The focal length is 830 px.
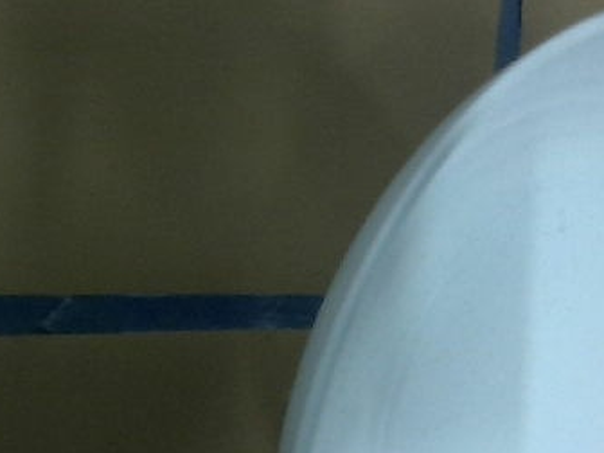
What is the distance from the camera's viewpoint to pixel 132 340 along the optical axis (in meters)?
0.215

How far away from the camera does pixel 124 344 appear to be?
21.4 cm

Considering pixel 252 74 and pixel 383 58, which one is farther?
pixel 383 58

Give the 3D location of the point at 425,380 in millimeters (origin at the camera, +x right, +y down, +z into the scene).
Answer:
(30, 38, 207)

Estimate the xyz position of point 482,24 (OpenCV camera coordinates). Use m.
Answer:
(0.056, -0.063, 0.268)

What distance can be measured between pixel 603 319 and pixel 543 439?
35mm

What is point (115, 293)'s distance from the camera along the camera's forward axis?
21.2 centimetres

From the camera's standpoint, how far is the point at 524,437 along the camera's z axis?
0.733 feet

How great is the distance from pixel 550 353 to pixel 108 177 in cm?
12.2

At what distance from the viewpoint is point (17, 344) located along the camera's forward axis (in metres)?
0.200

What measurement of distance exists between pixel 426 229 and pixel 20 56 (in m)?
0.105

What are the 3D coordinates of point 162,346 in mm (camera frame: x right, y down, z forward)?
(-37, 32, 220)

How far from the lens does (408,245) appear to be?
194 mm

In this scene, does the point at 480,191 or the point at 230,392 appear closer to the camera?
the point at 480,191

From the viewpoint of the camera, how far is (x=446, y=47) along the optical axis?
0.859ft

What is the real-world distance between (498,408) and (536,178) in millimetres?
59

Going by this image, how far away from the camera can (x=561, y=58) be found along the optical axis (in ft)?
0.668

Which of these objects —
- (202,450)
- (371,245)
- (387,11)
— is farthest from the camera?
(387,11)

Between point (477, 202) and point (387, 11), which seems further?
point (387, 11)

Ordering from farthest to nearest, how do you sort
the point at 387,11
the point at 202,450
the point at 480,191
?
the point at 387,11, the point at 202,450, the point at 480,191

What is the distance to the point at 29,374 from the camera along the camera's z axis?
20.2 cm
